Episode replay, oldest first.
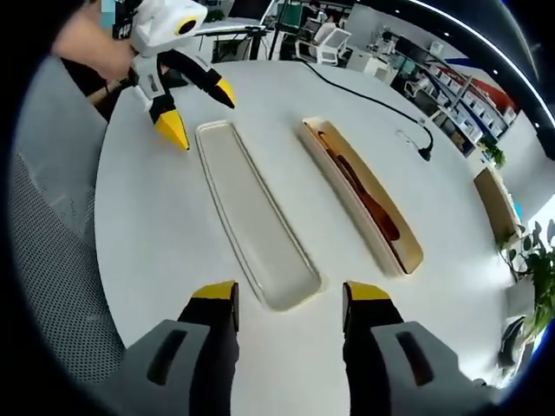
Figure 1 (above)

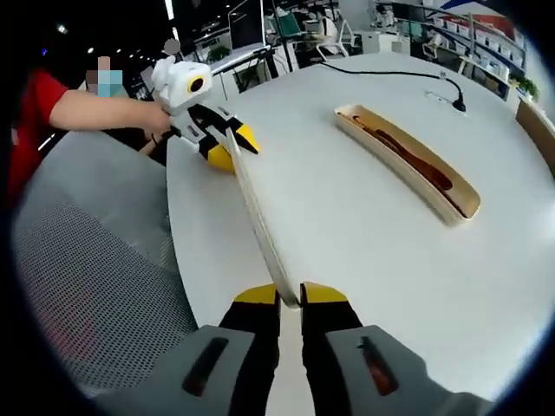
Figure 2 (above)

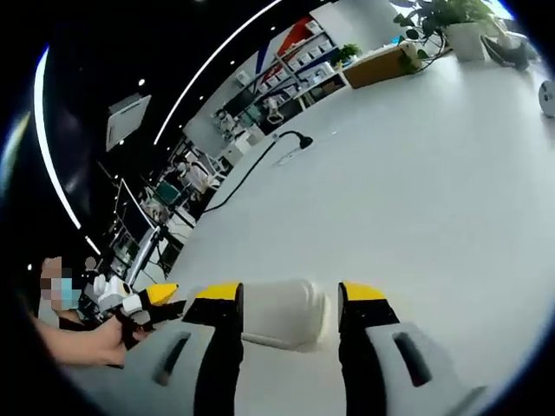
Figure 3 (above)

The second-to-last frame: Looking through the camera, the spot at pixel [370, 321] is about 11.2 cm away.
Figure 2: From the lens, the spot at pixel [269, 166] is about 24.6 cm away.
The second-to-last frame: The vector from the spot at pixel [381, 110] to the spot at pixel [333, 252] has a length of 27.4 cm.
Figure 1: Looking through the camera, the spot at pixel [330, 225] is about 18.6 cm away.
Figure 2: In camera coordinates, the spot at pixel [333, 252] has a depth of 15.7 cm.
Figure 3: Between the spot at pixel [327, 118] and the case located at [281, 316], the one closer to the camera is the case located at [281, 316].
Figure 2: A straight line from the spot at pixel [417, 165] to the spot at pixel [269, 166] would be 19.2 cm long.
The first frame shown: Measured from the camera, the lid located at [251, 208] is 17.7 cm away.
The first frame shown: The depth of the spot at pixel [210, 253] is 14.5 cm.
